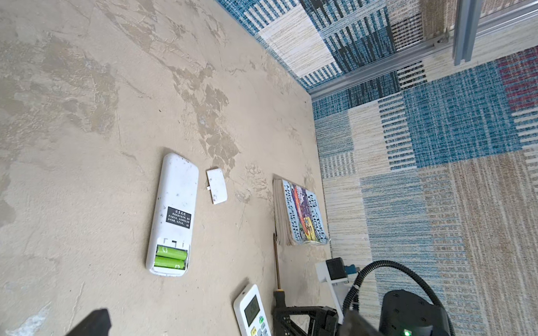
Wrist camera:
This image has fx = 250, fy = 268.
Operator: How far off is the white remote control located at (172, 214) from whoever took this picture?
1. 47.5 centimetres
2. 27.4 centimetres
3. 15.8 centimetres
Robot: 2.
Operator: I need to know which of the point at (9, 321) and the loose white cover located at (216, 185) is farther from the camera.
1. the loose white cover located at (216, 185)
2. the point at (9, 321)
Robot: 1.
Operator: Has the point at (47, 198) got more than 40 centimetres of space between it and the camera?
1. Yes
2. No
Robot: 2.
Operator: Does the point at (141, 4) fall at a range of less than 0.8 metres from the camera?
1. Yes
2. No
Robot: 1.
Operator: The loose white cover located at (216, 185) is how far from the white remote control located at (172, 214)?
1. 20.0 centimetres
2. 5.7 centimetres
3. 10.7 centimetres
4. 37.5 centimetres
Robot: 3.
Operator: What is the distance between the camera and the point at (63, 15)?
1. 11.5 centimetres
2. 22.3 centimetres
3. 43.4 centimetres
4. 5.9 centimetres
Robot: 2.
